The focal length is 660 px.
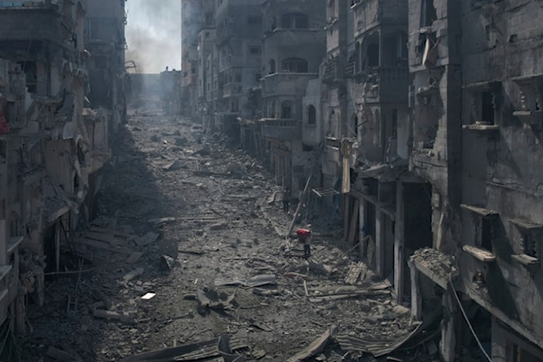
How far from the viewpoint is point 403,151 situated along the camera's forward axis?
22988 millimetres

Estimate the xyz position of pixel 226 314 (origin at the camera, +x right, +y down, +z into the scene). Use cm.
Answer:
(-152, 442, 2204)

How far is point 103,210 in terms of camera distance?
34.5 meters

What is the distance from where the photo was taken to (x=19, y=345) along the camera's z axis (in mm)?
17217

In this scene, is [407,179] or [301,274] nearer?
[407,179]

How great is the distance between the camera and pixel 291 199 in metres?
38.6

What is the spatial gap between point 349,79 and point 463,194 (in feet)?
40.4

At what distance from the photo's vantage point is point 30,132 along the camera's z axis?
756 inches

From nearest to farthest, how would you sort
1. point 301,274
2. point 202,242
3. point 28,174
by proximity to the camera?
point 28,174
point 301,274
point 202,242

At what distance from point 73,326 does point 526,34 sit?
1440 centimetres

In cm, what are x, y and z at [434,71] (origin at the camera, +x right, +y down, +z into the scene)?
(442, -301, 1833)

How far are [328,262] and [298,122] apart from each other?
44.0 feet

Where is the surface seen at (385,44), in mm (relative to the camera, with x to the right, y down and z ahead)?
(4322, -5220, 25321)

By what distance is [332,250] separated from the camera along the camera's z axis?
97.0 ft

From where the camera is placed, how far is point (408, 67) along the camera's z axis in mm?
22514

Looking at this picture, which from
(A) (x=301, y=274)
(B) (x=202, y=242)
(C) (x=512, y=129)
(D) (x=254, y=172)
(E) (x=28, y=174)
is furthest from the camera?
(D) (x=254, y=172)

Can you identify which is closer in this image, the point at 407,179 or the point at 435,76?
the point at 435,76

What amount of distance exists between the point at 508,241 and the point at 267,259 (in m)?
14.7

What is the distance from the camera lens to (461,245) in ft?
57.2

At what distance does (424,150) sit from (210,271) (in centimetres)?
1075

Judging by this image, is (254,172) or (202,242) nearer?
(202,242)

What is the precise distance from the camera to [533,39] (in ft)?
43.8

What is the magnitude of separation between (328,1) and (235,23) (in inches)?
922
